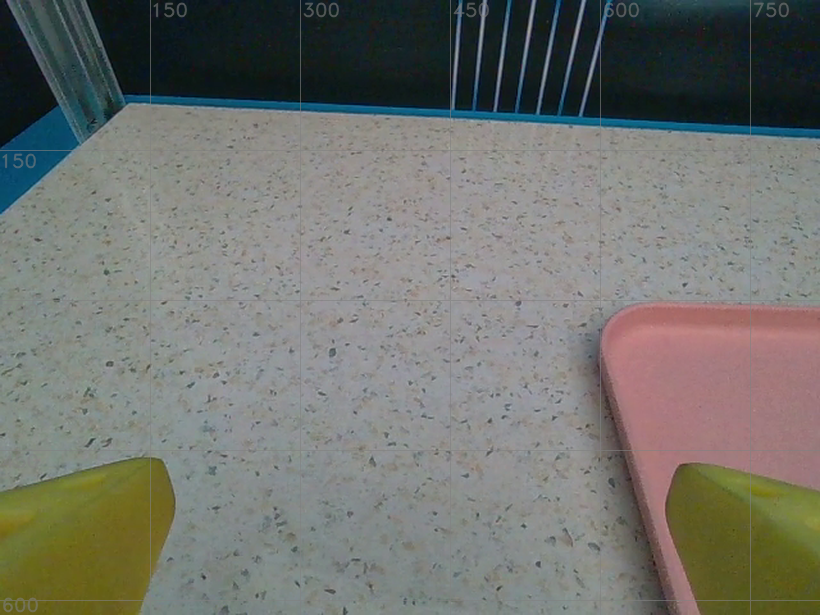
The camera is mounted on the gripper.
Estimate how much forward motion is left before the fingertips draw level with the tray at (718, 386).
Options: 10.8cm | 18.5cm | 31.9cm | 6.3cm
10.8cm
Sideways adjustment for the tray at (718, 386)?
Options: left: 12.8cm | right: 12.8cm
right: 12.8cm
